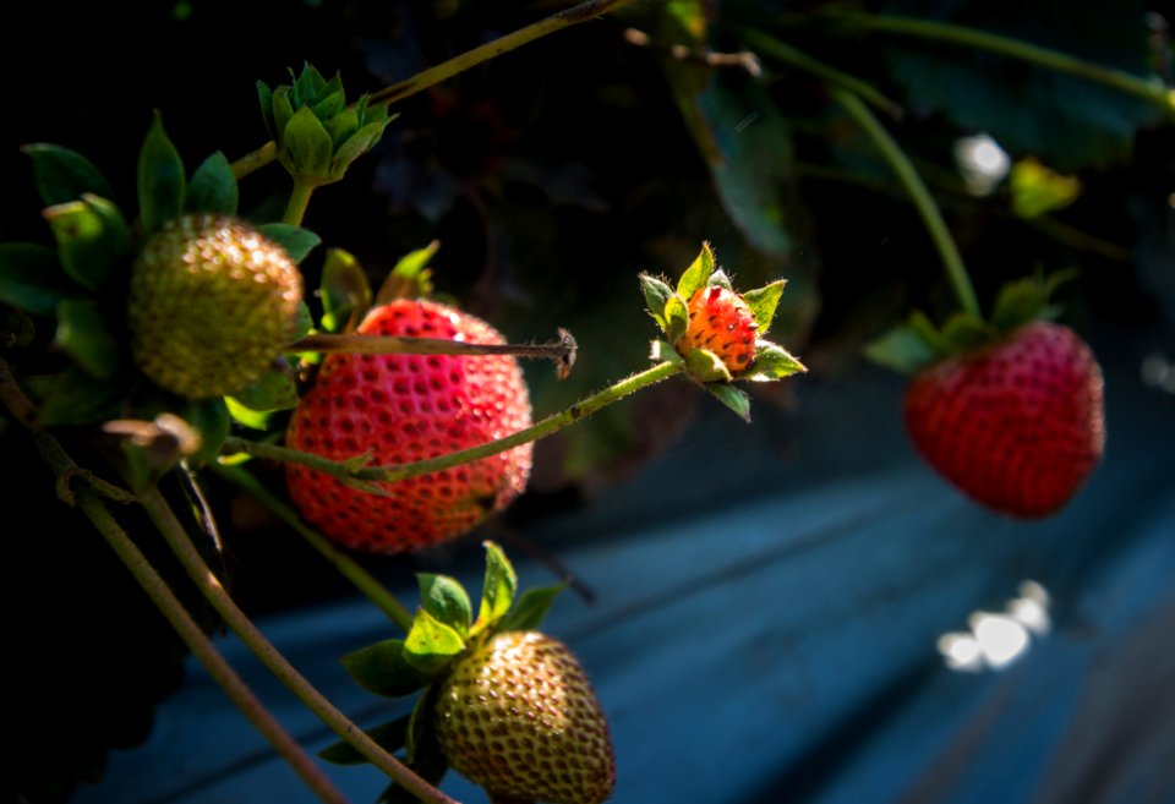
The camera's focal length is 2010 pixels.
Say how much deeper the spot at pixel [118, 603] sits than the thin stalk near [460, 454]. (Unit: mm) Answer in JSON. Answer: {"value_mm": 79}
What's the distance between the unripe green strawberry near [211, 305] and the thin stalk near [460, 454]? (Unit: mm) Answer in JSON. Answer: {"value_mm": 42}
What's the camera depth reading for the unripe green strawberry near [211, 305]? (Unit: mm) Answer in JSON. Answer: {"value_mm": 266}
